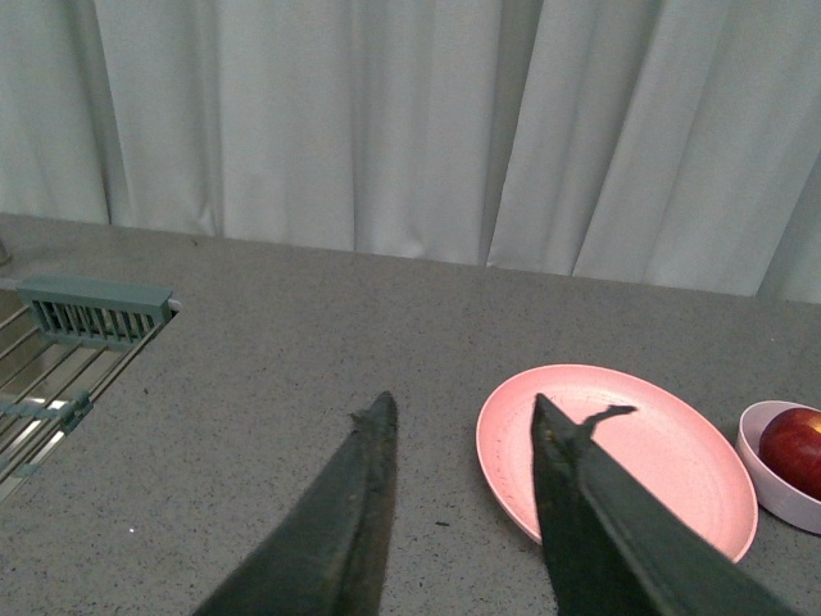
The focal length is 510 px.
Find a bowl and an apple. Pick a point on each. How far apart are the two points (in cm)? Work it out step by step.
Bowl: pixel (785, 501), depth ≈ 40.8 cm
Apple: pixel (790, 436), depth ≈ 41.2 cm
Difference in the image plane ≈ 5.1 cm
Depth difference = 41.2 - 40.8 = 0.4 cm
Distance = √(difference in the image plane² + depth difference²) = √(5.1² + 0.4²) = 5.1 cm
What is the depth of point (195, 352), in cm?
55.7
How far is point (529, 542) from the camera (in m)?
0.388
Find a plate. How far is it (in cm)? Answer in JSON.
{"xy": [662, 443], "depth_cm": 47.8}
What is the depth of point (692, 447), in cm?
46.7
